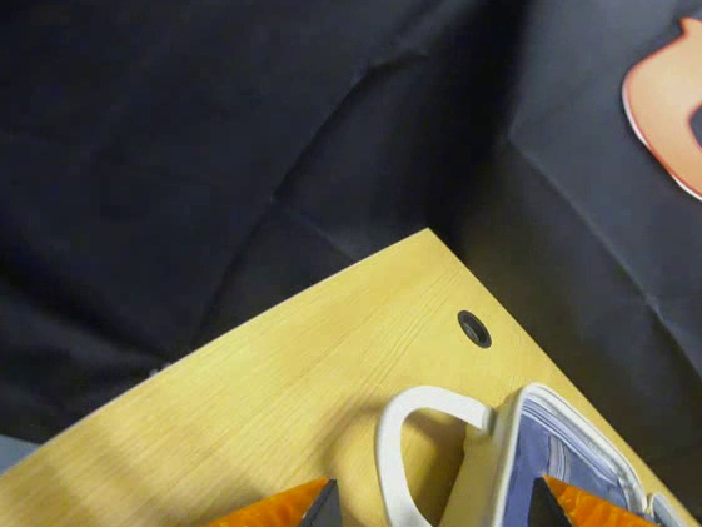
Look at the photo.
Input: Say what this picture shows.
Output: It shows a tilted view of a wooden table holding a white and blue bag-like item with a handle, with orange gripper fingers at the bottom edge and a black backdrop behind.
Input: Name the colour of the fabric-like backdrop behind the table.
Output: Black
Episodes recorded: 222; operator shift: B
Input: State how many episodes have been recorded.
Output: 222 episodes
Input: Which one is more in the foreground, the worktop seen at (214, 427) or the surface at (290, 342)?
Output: The worktop seen at (214, 427)
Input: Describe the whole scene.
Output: A light wooden table with a small dark round hole near its edge stands in front of a black, creased backdrop. A white and blue bag-like item with a looped white handle rests on it, and orange gripper fingers reach in from the bottom of the view. Part of an orange shape with a white edge shows at the upper right.
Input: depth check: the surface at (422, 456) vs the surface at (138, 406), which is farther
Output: The surface at (422, 456)
